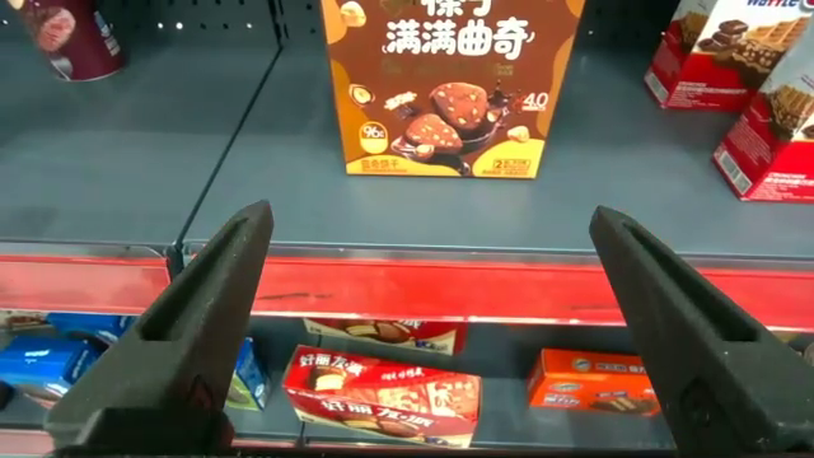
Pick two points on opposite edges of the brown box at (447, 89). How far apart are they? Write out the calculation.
Actual size ≈ 13.4 cm
Opposite edges: (335, 89), (558, 89)
Size in the image = 558 − 335 = 223 px
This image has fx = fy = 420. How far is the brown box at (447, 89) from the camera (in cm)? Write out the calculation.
Distance = focal length × actual size ÷ size in the image = 420 × 13.4 ÷ 223 = 25.2 cm
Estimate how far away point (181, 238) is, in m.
0.271
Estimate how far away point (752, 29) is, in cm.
31.0
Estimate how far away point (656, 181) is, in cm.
29.9
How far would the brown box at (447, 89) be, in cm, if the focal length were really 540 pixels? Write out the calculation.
Distance = focal length × actual size ÷ size in the image = 540 × 13.4 ÷ 223 = 32.4 cm
